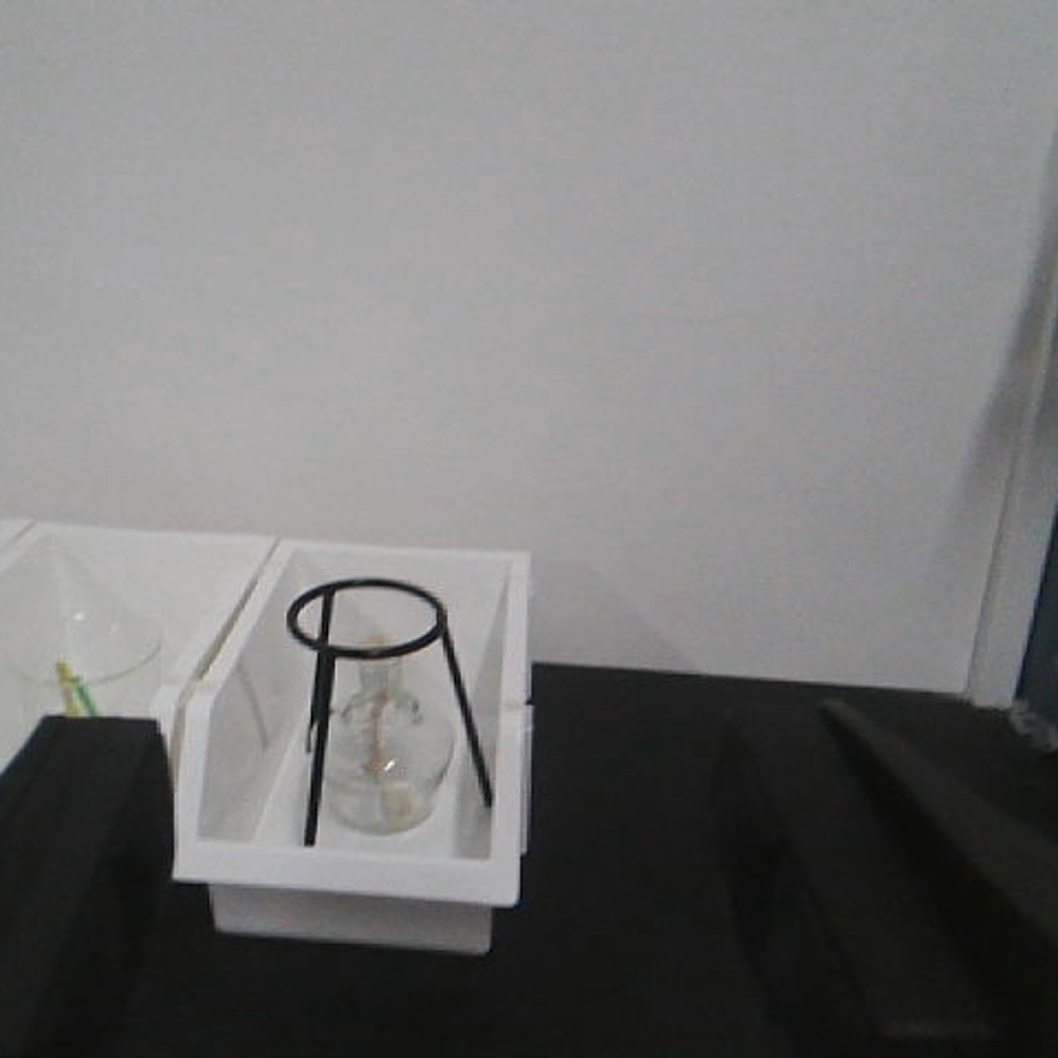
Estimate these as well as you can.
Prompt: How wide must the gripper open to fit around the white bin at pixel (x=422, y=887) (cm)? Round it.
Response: 16 cm

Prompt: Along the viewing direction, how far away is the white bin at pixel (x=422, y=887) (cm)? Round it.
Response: 47 cm

